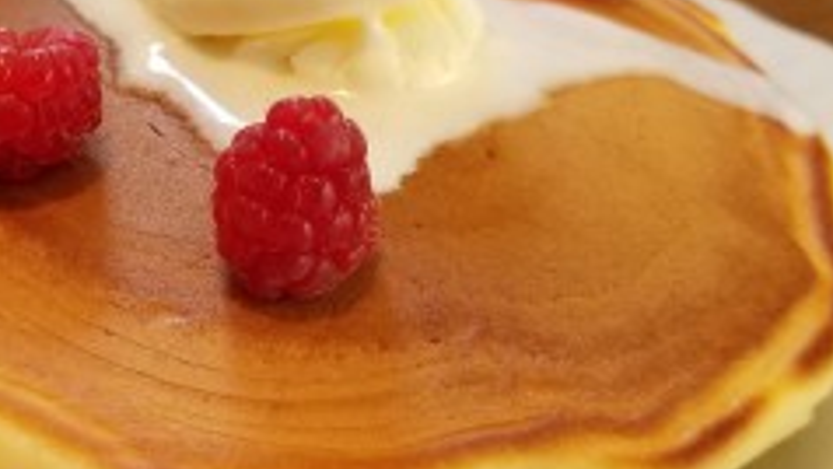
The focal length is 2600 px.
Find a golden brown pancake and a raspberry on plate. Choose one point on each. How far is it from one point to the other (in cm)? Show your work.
Golden brown pancake: at (348, 400), depth ≈ 27.6 cm
Raspberry on plate: at (295, 201), depth ≈ 28.0 cm
Offset in the image plane ≈ 2.2 cm
Depth offset = 28.0 - 27.6 = 0.4 cm
Distance = √(offset in the image plane² + depth offset²) = √(2.2² + 0.4²) = 2.2 cm
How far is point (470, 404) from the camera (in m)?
0.277
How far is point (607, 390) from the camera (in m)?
0.281
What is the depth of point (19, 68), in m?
0.300
